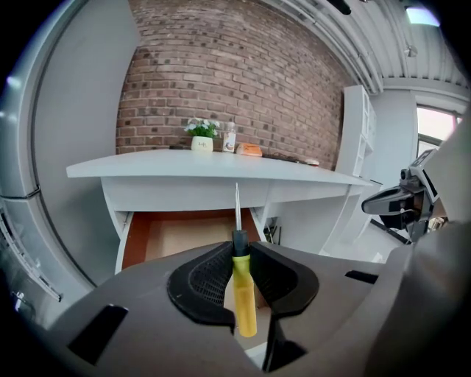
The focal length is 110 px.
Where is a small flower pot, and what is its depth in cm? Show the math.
Location: (202, 143)
Endpoints: (191, 143), (213, 145)
Size in the image = √((213 − 191)² + (145 − 143)²) = 22 px
Actual size ≈ 11.8 cm
Depth = focal length × actual size ÷ size in the image = 110 × 11.8 ÷ 22 = 59.0 cm
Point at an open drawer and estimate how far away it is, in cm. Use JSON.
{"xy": [183, 238], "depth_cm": 27.7}
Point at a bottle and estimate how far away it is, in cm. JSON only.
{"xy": [230, 137], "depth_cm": 60.9}
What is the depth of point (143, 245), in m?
0.213
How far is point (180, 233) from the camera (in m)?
0.283
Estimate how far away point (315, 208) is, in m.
0.612
